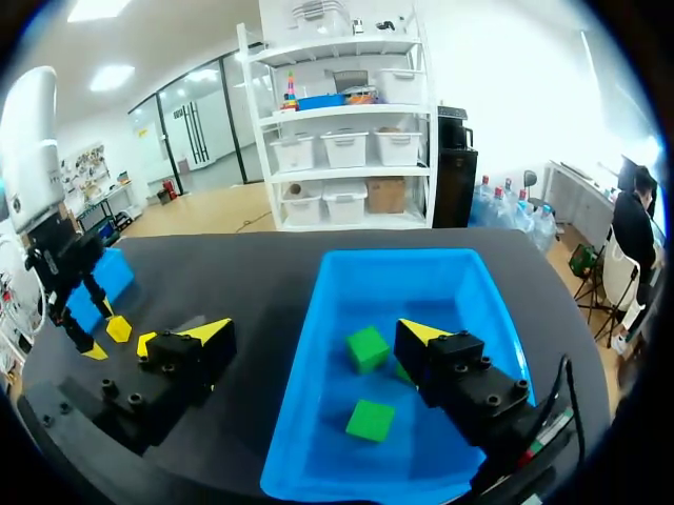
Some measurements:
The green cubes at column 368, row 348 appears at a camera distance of 17.8 centimetres.
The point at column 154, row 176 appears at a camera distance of 327.6 centimetres.
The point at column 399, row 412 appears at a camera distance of 14.2 centimetres.
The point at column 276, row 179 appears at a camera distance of 140.8 centimetres.
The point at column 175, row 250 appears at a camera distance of 43.0 centimetres.
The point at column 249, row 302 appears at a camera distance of 28.7 centimetres.
